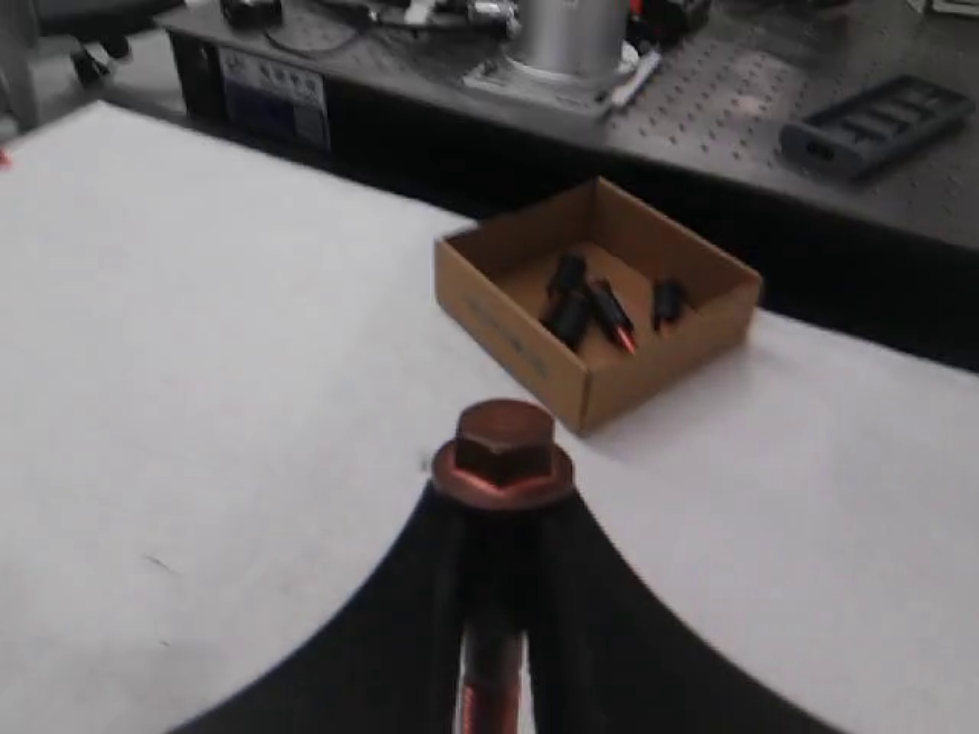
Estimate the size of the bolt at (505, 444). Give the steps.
Actual size ≈ 1.4 cm
Opposite edges: (455, 444), (552, 444)
Size in pixels = 552 - 455 = 97 px
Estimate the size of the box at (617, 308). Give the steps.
Actual size ≈ 15.7 cm
Opposite edges: (516, 212), (685, 372)
Size in pixels = √((685 - 516)² + (372 - 212)²) = 233 px
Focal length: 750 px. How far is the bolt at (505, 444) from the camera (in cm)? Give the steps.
Distance = focal length · actual size / size in pixels = 750 · 1.4 / 97 = 10.8 cm
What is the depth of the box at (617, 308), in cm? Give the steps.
Distance = focal length · actual size / size in pixels = 750 · 15.7 / 233 = 50.5 cm
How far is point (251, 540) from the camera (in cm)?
36.3
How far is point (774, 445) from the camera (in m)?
0.426
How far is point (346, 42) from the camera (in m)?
0.688
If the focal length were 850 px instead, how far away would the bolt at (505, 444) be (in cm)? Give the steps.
Distance = focal length · actual size / size in pixels = 850 · 1.4 / 97 = 12.3 cm
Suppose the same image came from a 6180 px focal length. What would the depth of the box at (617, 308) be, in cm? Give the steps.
Distance = focal length · actual size / size in pixels = 6180 · 15.7 / 233 = 416.4 cm
